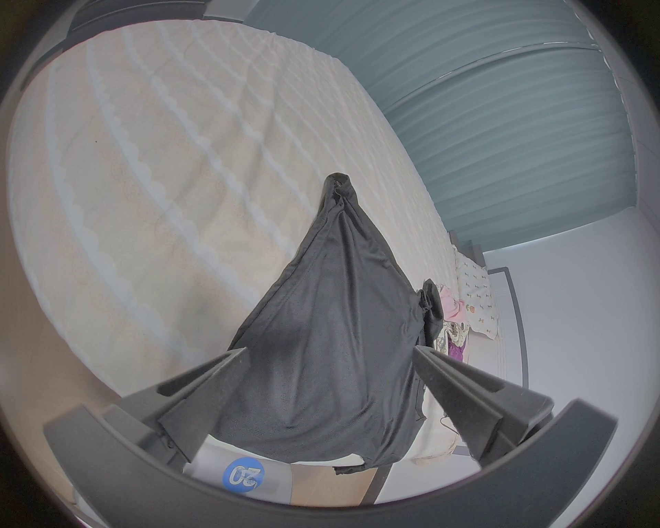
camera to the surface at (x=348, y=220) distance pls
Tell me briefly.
Roughly 31.1 centimetres.

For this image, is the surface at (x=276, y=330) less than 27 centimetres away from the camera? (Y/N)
Y

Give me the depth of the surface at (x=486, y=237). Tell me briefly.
Looks like 146.0 centimetres.

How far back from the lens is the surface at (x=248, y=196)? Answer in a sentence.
I'd estimate 18.9 centimetres.

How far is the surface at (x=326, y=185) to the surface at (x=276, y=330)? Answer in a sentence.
I'd say 23.9 centimetres.

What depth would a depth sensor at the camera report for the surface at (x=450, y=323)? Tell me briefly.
Roughly 56.9 centimetres.

